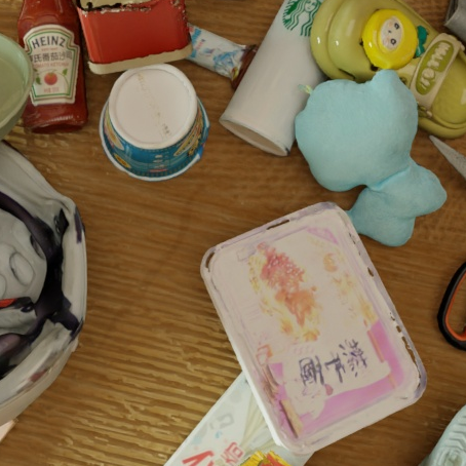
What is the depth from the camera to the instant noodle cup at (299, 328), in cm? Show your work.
Opposite edges: (265, 224), (361, 429)
Real span across the line of sight ≈ 18.4 cm
Span in pixels = √((361 − 265)² + (429 − 224)²) = 226 px
Focal length ≈ 940 px
Depth = focal length × real span / span in pixels = 940 × 18.4 / 226 = 76.5 cm
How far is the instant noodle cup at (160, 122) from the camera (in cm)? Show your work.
Opposite edges: (153, 64), (153, 181)
Real span across the line of sight ≈ 9.8 cm
Span in pixels = 181 − 64 = 117 px
Depth = focal length × real span / span in pixels = 940 × 9.8 / 117 = 78.7 cm
